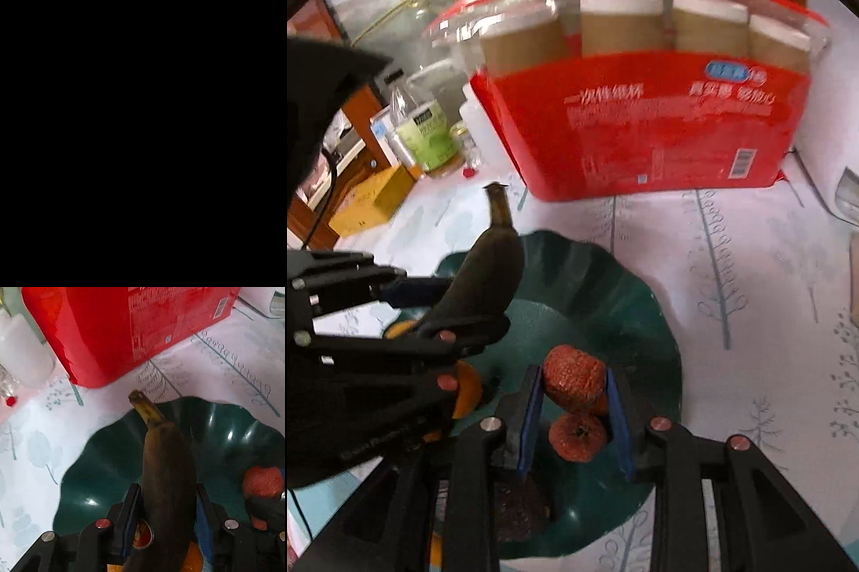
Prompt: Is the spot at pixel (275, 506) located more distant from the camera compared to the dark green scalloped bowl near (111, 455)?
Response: No

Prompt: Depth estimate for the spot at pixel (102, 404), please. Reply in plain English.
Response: The camera is 20.5 cm from the spot at pixel (102, 404).

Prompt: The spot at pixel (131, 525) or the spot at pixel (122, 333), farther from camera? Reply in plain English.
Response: The more distant is the spot at pixel (122, 333).

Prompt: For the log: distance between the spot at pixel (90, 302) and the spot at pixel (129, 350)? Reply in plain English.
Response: Just about 8.1 cm.

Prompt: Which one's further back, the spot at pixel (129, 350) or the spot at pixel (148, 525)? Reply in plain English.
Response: The spot at pixel (129, 350) is farther.

